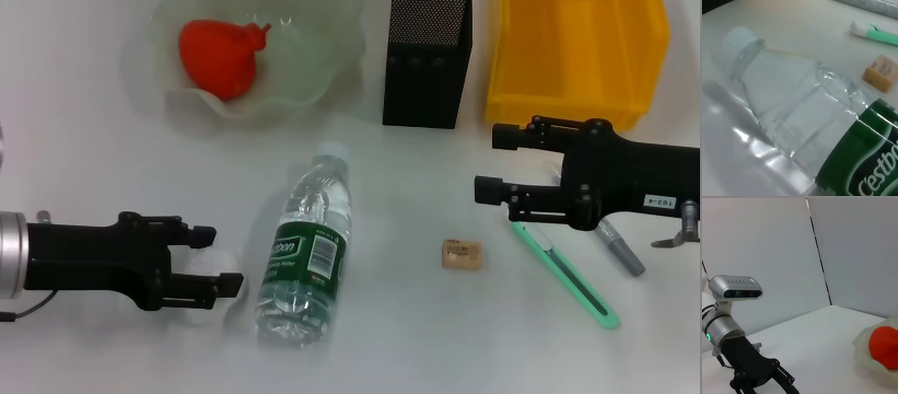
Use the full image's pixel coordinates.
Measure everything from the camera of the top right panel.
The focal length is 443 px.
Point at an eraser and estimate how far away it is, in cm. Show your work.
Position in the image: (882, 71)
Edge pixels: (870, 65), (895, 81)
Size in pixels = sqrt((895 - 870)^2 + (81 - 65)^2) = 30 px
Real size: about 2.3 cm
Distance from the camera = focal length * real size / size in pixels = 443 * 2.3 / 30 = 34.0 cm
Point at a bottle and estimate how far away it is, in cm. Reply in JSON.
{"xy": [839, 130], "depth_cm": 23.0}
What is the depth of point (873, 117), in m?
0.23
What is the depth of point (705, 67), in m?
0.31
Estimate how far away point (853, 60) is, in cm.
38.2
